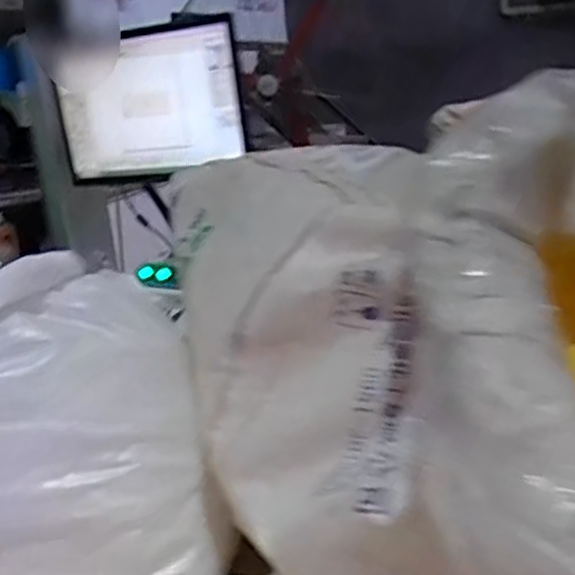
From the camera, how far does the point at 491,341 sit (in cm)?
46.1

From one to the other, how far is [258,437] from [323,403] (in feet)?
0.23

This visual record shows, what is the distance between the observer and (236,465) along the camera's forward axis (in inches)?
25.53

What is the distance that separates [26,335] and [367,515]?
1.287 ft

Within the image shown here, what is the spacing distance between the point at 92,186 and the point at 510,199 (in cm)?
121.4

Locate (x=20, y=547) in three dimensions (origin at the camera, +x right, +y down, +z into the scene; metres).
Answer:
(-0.249, 0.243, 0.661)

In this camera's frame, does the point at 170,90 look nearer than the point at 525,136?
No

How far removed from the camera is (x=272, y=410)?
25.86 inches

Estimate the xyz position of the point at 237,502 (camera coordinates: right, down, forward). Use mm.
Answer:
(-44, 191, 626)

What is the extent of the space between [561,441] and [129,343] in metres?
0.48

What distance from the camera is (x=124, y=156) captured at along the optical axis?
1.44 m

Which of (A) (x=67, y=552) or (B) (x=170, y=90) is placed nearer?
(A) (x=67, y=552)

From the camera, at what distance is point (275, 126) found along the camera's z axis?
2903 millimetres

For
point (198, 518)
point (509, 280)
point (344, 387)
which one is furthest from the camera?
point (198, 518)

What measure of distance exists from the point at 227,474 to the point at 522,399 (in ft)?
1.03

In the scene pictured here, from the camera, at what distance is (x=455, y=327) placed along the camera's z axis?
18.65 inches

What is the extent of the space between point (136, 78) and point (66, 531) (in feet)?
3.08

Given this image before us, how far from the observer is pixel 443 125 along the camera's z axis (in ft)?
4.56

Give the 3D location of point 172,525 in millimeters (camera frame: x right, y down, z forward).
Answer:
(-112, 231, 688)

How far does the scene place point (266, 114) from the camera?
286.8 cm

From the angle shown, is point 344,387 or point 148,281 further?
point 148,281

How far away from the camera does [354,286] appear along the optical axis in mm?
656

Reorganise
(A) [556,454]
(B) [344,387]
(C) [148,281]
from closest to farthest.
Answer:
(A) [556,454], (B) [344,387], (C) [148,281]
